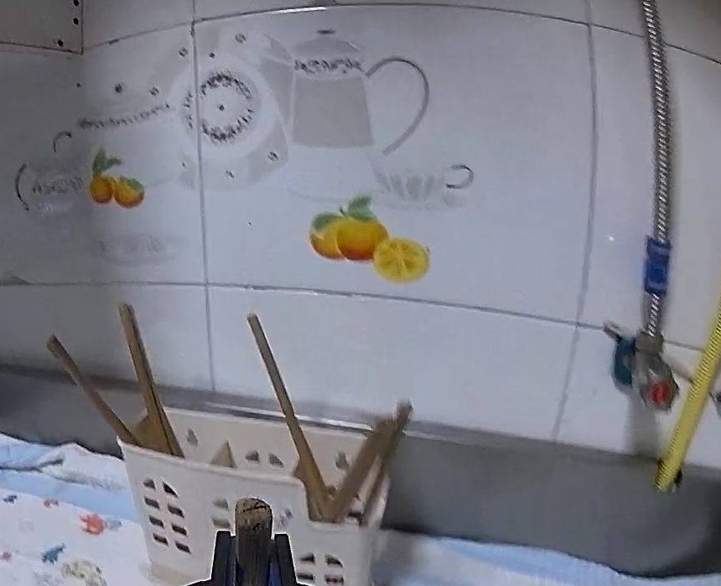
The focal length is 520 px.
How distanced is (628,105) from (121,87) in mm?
441

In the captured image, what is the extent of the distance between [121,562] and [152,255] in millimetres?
292

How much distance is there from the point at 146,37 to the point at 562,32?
0.36 metres

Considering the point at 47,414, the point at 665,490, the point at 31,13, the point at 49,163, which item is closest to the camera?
the point at 31,13

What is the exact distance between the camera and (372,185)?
1.373 ft

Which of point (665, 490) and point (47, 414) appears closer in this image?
point (665, 490)

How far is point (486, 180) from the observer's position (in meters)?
0.40

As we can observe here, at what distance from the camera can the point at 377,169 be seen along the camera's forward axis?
41.4 centimetres

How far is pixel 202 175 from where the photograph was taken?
0.44m

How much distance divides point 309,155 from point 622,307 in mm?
286

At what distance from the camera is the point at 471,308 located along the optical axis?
16.82 inches

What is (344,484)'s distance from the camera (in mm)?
276

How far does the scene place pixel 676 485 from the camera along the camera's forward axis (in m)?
0.40

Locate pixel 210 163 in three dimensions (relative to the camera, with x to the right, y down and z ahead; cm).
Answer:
(-12.6, -11.9, 43.7)

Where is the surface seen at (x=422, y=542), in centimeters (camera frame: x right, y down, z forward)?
(6.5, 22.3, 43.4)

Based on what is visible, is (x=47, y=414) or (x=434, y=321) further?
(x=47, y=414)

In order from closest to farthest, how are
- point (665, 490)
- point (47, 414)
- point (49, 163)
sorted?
1. point (665, 490)
2. point (49, 163)
3. point (47, 414)

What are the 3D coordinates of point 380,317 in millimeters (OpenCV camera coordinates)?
(17, 21, 443)

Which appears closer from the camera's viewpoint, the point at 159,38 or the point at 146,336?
the point at 159,38

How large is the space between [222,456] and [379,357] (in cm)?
16.0

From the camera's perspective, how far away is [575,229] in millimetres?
395

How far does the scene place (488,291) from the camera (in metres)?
0.42

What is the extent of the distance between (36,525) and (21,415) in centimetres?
16.9
